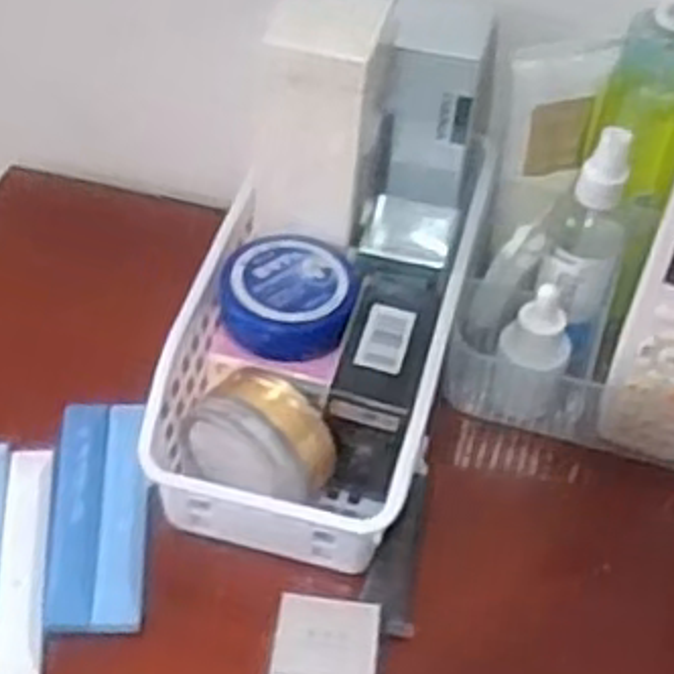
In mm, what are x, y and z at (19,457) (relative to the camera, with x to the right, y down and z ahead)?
(-157, 59, 560)

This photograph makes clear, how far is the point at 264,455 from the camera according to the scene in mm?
519

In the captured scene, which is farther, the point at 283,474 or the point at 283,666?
the point at 283,474

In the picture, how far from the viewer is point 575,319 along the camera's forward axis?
1.965 ft

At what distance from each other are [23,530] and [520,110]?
0.319 metres

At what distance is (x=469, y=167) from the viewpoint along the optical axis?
62.7 centimetres

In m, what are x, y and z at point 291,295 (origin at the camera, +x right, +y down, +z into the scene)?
(-0.022, -0.020, 0.549)

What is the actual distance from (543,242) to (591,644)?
0.197 m

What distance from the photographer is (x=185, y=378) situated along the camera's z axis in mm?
552

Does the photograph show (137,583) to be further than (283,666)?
Yes

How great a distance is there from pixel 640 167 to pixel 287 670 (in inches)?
11.99

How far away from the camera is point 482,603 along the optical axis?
1.763 ft

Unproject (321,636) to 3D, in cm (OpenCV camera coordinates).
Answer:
(-0.6, 12.5, 47.8)

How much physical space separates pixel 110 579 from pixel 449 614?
157 millimetres

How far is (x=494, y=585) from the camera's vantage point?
545 millimetres

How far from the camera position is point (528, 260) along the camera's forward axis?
59.0 cm

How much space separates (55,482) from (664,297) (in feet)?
0.981

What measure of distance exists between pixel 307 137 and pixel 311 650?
0.763 ft

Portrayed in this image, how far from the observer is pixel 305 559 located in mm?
536

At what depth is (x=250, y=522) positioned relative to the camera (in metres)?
0.529
